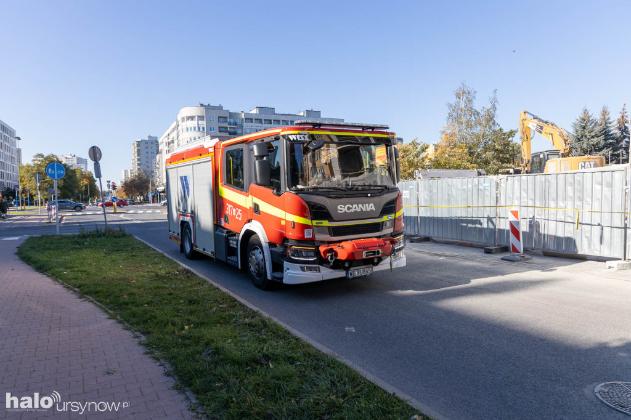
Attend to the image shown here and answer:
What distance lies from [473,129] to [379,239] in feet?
108

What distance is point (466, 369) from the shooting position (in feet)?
13.7

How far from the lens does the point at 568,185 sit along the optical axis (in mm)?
10398

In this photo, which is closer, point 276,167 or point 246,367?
point 246,367

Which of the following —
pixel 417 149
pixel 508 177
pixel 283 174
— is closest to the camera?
pixel 283 174

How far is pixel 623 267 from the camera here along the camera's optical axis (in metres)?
8.88

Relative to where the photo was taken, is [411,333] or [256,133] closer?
[411,333]

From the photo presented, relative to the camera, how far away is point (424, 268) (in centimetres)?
955

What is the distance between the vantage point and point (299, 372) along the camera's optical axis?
392 cm

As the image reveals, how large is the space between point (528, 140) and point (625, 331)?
18386 millimetres

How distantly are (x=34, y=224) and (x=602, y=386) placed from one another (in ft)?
110

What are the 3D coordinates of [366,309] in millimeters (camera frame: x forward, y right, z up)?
(6426, 790, -1547)

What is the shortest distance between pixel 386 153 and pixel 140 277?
18.4 ft

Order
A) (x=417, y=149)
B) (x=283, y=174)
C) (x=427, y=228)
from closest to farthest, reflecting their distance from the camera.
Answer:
(x=283, y=174) < (x=427, y=228) < (x=417, y=149)

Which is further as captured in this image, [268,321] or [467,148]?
[467,148]

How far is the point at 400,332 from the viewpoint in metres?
5.30

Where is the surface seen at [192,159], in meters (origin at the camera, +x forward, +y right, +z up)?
(10.63, -3.16, 1.31)

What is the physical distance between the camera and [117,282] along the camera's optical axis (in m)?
8.01

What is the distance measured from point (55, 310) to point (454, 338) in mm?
5690

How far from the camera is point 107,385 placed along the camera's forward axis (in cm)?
375

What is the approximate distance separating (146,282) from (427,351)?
5.65 metres

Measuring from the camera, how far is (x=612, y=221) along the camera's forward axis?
947cm

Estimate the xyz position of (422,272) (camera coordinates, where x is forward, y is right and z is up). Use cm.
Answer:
(913, 236, -138)
